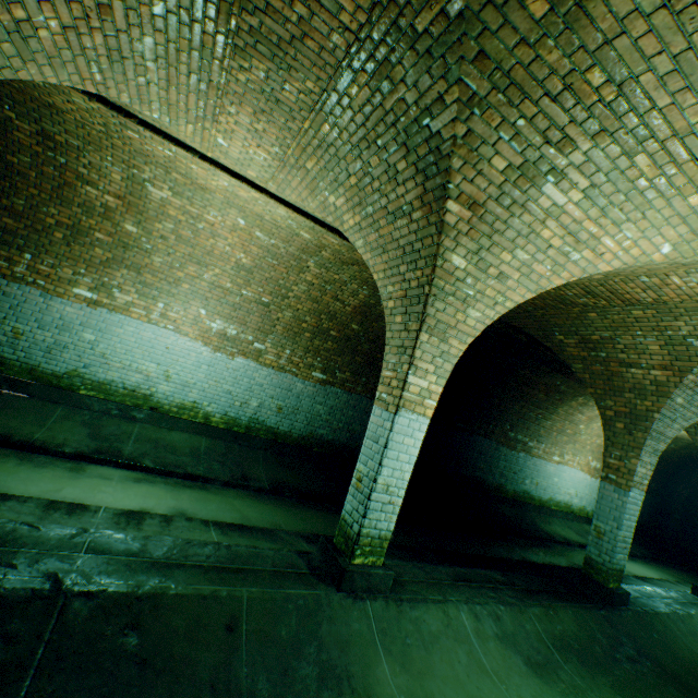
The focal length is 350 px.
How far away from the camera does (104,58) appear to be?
312 cm

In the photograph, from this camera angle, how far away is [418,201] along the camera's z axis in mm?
3348

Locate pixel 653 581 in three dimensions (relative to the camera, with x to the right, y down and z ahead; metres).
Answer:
(8.36, 6.39, 9.57)

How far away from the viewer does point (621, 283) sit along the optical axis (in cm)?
461

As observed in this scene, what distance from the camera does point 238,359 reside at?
781 cm

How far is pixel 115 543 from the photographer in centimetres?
300

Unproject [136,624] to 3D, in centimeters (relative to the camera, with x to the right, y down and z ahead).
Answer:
(-146, 190, 240)

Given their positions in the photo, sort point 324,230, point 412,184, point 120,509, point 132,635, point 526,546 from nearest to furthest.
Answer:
point 132,635 → point 412,184 → point 120,509 → point 324,230 → point 526,546

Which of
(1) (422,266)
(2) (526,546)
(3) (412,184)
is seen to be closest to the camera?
(3) (412,184)

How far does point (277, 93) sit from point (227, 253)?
4.07m

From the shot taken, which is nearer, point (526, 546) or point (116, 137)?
point (116, 137)

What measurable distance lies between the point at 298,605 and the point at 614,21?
462 centimetres

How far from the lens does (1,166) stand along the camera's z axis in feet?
18.5

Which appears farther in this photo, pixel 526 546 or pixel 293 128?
pixel 526 546

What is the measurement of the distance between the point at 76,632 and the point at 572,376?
1094 centimetres

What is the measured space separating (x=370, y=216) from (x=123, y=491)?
16.5ft

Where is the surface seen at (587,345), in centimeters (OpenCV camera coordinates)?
(427, -7, 625)

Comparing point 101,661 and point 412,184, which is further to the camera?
point 412,184

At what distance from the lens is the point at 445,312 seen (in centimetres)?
372

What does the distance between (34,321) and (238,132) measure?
521cm

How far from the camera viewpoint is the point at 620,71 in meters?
2.24

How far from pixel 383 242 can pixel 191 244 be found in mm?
4504

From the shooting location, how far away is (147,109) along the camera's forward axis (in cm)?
392
